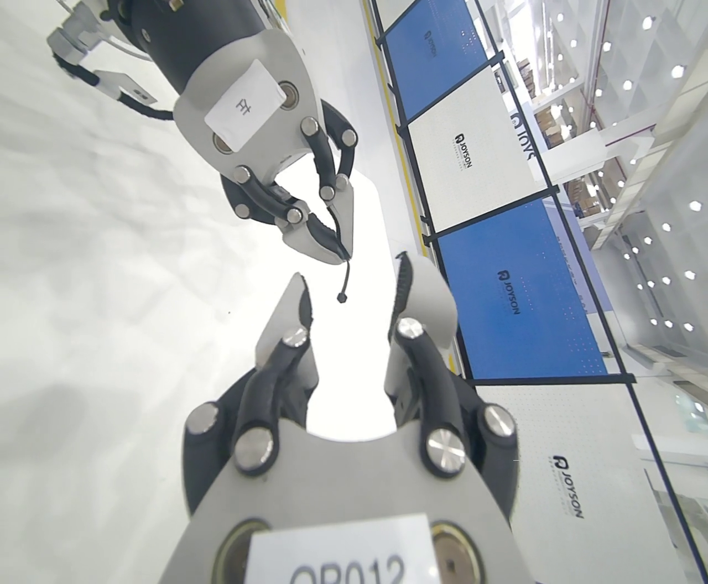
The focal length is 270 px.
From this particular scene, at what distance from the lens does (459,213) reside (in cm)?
233.3

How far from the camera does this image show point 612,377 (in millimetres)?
1584

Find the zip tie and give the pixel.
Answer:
(346, 279)

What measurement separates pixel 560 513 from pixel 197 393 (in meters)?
2.410

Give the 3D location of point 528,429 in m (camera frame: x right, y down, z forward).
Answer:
(1.191, 1.048, 1.729)

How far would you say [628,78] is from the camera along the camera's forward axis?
4.207 metres

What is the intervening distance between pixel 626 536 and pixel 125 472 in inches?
95.14

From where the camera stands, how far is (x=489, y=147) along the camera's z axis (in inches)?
86.00

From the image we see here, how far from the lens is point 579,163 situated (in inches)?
166.55

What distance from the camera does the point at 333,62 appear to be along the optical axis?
200.2 cm

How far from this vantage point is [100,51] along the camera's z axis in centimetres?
23.7

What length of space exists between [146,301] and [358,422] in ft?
1.016

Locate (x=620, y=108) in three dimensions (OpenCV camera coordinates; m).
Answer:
(4.727, -3.061, 4.450)

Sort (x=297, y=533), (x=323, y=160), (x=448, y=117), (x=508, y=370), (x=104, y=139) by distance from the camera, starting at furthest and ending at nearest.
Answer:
1. (x=448, y=117)
2. (x=508, y=370)
3. (x=104, y=139)
4. (x=323, y=160)
5. (x=297, y=533)

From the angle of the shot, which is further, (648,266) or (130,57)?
(648,266)

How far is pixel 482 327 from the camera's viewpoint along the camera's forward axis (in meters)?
2.172

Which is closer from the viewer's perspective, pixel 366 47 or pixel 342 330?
pixel 342 330

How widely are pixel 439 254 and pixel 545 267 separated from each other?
2.763 ft
